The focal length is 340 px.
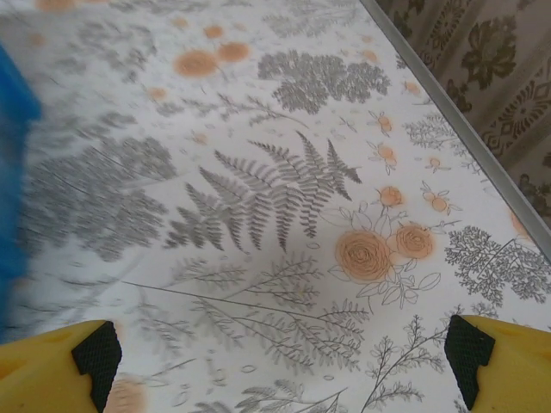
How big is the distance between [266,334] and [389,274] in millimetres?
94

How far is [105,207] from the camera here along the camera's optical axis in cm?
24.0

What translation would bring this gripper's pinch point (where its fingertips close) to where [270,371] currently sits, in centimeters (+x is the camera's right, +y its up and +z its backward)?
(-0.5, -6.1, -10.3)

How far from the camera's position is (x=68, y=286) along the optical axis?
0.211m

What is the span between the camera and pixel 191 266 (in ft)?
0.735

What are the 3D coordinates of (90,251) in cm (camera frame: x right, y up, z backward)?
(-12.5, -3.0, -22.3)

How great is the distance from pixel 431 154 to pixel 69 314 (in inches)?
11.67

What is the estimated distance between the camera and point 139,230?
0.234 meters

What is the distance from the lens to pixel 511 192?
0.910ft

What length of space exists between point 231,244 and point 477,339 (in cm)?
17.3

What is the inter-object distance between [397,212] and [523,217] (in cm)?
10.4

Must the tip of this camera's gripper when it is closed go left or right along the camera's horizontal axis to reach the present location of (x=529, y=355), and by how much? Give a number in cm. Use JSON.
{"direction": "right", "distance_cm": 4.9}

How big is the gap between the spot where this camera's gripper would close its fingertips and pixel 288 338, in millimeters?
122

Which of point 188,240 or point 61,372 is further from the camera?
point 188,240

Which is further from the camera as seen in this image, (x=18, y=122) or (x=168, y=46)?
(x=168, y=46)

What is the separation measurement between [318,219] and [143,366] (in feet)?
0.484

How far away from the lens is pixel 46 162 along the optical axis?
25.5 centimetres

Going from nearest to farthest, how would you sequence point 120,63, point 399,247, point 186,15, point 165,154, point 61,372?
point 61,372, point 399,247, point 165,154, point 120,63, point 186,15

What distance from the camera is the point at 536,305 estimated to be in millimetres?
229

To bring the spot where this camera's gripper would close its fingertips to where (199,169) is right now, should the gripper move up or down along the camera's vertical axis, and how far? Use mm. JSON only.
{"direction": "up", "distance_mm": 65}

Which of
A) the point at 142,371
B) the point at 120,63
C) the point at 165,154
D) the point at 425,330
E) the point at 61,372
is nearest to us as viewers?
the point at 61,372

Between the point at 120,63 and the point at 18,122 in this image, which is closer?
the point at 18,122

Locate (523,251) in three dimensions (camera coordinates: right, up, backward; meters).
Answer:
(0.185, -0.034, -0.250)

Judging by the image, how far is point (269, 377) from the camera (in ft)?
0.638

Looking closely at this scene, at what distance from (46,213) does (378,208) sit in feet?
0.791

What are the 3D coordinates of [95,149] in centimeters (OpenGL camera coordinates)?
(-14.5, 4.5, -26.5)

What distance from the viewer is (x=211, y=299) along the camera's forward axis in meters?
0.214
